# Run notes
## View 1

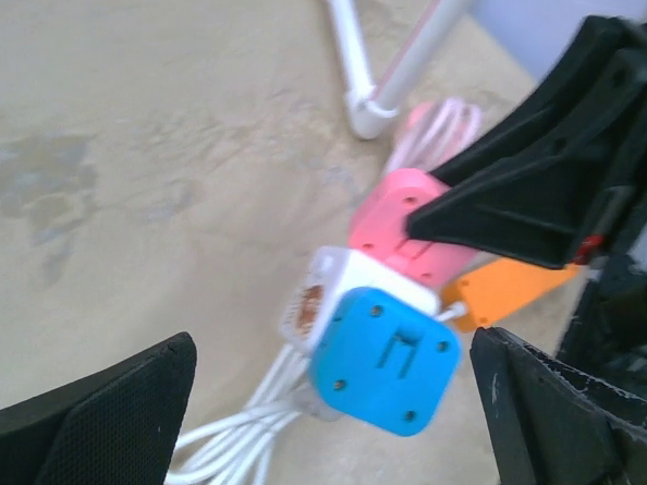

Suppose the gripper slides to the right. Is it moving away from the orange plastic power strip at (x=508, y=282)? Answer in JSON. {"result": false}
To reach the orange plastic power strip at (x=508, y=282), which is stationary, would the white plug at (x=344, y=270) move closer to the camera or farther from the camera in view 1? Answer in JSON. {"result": "farther"}
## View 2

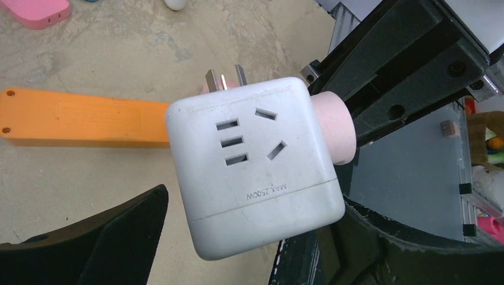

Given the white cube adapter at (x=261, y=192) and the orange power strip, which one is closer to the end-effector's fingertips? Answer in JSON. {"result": "white cube adapter"}
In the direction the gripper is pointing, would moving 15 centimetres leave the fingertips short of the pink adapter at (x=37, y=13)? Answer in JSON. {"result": true}
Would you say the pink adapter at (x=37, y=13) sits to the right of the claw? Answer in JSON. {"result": false}
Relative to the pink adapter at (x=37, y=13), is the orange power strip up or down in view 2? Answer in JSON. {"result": "down"}
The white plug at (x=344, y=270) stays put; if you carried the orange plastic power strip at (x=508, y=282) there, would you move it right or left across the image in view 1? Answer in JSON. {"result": "left"}
